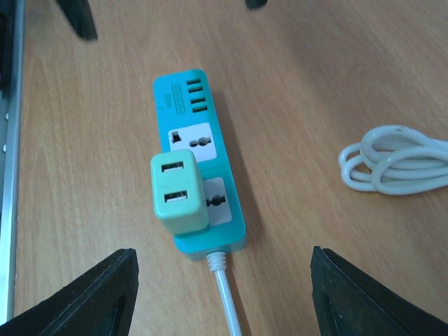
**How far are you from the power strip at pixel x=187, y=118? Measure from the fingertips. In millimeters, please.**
about 151 mm

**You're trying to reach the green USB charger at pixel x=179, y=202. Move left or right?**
left

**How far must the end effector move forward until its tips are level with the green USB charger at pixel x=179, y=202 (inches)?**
about 2.0 in

